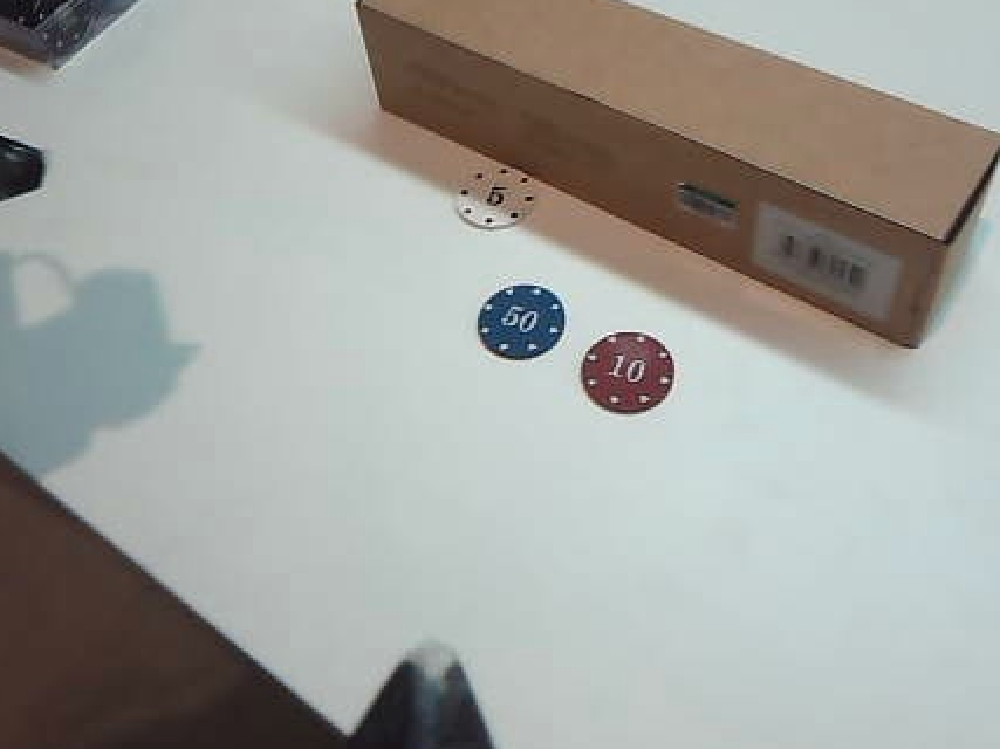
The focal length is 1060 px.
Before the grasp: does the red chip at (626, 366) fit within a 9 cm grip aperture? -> yep
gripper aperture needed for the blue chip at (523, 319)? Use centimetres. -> 3.7 cm
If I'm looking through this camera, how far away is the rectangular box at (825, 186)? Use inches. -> 16.1 in
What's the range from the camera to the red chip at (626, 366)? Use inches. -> 17.5 in
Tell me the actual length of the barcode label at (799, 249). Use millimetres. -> 59 mm
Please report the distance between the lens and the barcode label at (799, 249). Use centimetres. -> 43.7 cm
